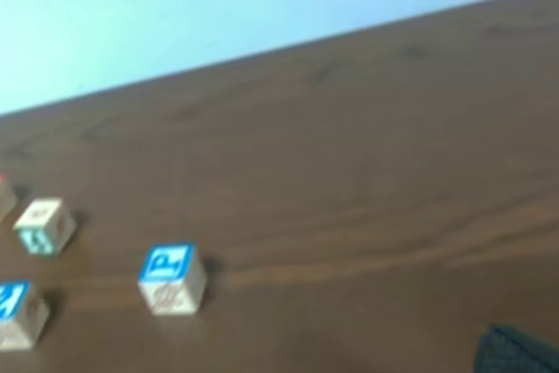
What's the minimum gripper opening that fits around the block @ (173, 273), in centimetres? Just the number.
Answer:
4.1
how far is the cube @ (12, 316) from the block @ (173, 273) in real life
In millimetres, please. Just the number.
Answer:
105
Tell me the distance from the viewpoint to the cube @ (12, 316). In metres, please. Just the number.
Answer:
0.334
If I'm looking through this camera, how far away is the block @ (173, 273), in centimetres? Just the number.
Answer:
32.2
